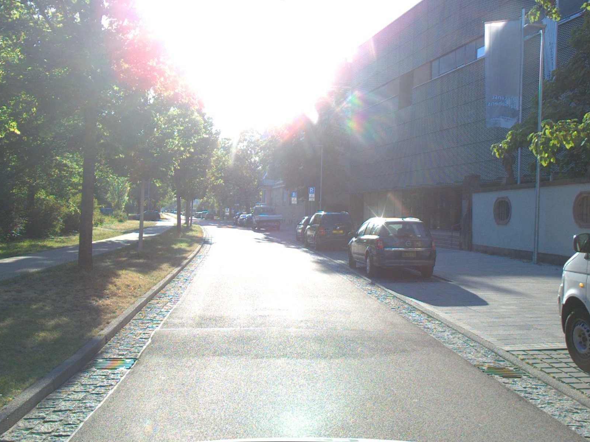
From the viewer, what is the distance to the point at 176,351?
7.02m

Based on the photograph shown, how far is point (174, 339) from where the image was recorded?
24.7 feet

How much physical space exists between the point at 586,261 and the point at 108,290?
7.66 metres

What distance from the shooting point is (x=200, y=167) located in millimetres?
33347

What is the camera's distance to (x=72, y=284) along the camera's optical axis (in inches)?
415

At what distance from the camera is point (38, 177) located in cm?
2663

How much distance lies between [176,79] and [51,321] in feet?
22.1

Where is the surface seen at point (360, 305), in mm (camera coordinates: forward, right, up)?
(10613, 1170, -1437)

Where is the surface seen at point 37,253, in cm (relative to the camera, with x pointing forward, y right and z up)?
(1792, -783, -95)

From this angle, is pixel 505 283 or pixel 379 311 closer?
pixel 379 311

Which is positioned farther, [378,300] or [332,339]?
[378,300]

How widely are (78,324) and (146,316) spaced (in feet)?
5.10

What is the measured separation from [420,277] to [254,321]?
785 cm

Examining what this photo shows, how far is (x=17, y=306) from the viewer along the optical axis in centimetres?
850

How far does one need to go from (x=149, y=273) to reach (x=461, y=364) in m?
9.03

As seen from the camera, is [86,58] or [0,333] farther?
[86,58]

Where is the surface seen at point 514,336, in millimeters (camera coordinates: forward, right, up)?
(8301, 3021, -1522)

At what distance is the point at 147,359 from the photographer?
263 inches

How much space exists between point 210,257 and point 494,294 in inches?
420

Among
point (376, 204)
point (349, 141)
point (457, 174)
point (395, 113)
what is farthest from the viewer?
point (349, 141)

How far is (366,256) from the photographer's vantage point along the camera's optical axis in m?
16.1

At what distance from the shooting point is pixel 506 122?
24409 millimetres

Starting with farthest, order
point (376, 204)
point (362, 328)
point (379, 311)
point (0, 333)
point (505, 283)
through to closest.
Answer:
point (376, 204)
point (505, 283)
point (379, 311)
point (362, 328)
point (0, 333)
